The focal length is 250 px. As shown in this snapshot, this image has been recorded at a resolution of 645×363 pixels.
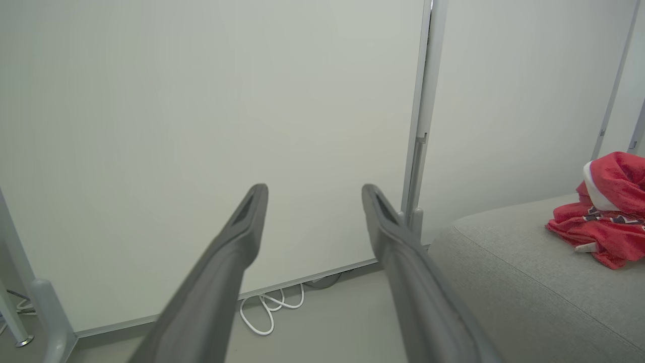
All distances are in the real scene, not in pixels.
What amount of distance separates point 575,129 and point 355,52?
117.5 cm

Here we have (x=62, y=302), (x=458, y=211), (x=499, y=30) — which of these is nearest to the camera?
(x=62, y=302)

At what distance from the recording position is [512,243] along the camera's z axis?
1.524 feet

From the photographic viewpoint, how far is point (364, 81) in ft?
2.139

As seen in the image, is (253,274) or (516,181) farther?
(516,181)

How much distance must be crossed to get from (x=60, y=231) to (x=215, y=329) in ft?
2.296

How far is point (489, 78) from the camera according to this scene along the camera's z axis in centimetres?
80.1

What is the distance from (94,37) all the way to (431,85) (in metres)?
0.807

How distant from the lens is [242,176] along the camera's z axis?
60.9 cm

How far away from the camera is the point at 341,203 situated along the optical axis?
741 millimetres

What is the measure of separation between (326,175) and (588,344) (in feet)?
1.869

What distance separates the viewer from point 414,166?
812mm

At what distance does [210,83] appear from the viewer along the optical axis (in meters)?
0.525

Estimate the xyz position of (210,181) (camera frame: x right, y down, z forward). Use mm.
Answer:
(-267, 19, 585)

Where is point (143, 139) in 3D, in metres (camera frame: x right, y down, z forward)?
(-0.378, -0.072, 0.510)

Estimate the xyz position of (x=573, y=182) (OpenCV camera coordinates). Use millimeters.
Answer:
(1280, 44, 1202)

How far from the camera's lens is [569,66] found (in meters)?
0.932

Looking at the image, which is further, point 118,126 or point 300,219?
point 300,219

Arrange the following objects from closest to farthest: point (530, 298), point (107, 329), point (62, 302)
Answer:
point (530, 298)
point (62, 302)
point (107, 329)

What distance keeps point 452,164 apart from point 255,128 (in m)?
0.679

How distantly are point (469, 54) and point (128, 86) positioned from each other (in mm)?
903

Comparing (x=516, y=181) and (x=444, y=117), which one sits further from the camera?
(x=516, y=181)

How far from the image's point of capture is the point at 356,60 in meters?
0.627
